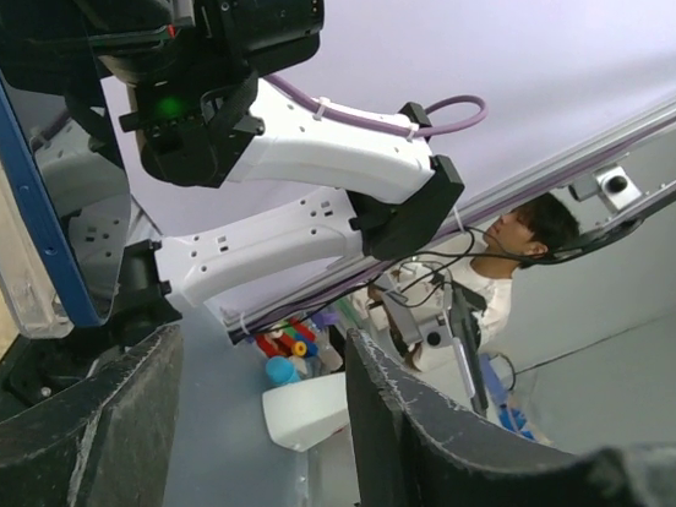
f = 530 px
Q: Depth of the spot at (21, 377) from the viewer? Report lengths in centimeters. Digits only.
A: 46.6
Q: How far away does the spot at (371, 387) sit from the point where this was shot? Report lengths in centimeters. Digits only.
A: 10.0
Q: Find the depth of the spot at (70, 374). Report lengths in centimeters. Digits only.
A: 51.0
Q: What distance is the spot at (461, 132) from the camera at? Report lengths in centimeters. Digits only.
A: 76.5
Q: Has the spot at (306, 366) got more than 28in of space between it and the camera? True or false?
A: True.
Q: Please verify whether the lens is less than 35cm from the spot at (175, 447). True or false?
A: False.
